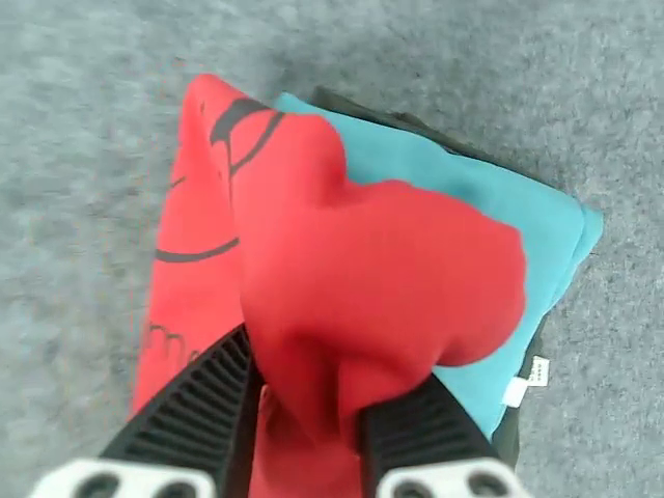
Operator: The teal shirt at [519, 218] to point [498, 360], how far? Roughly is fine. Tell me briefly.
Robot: Between the teal shirt at [519, 218] and point [498, 360], the distance is 6 cm.
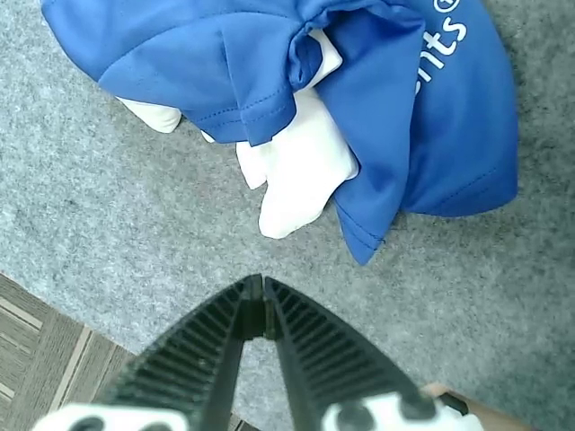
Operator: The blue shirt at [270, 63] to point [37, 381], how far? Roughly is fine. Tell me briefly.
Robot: Between the blue shirt at [270, 63] and point [37, 381], the distance is 131 cm.
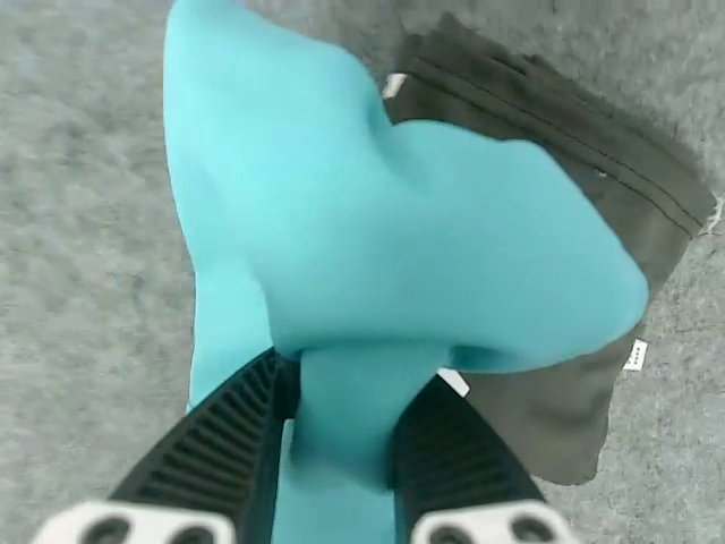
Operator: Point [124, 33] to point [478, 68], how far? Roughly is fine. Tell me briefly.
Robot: Between point [124, 33] and point [478, 68], the distance is 15 cm.
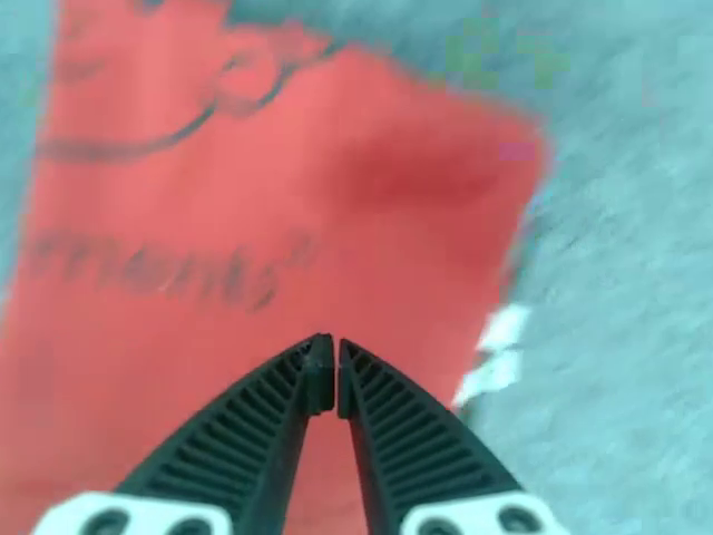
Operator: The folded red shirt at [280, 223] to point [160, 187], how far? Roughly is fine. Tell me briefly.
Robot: Between the folded red shirt at [280, 223] and point [160, 187], the distance is 5 cm.
